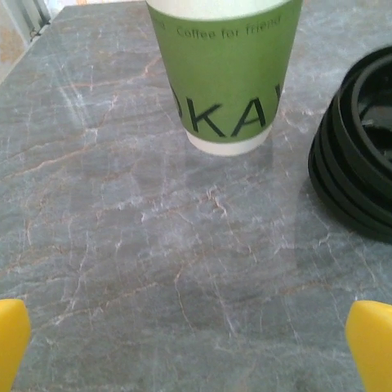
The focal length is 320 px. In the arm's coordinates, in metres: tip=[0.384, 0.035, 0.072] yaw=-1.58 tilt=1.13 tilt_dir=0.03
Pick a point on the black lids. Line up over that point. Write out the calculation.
Black lids: pixel (386, 163)
Where the gripper would land: (201, 362)
Error right in the picture ≈ 0.076 m
Error up in the picture ≈ 0.055 m
Picture right, in the arm's axes = (cos(yaw), sin(yaw)) = (cos(-1.58), sin(-1.58)) = (-0.009, -1.000)
Picture up, in the arm's axes = (-sin(yaw), cos(yaw)) = (1.000, -0.009)
Move = error right × picture right + error up × picture up = 0.076 × (-0.009, -1.000) + 0.055 × (1.000, -0.009) = (0.054, -0.076) m
Target = tip + move = (0.384, 0.035) + (0.054, -0.076) = (0.438, -0.041) m
Distance to move = √(0.054² + (-0.076)²) = 0.093 m
Lined up before moving (within 0.02 m)? 0.093 ≥ 0.02, so no
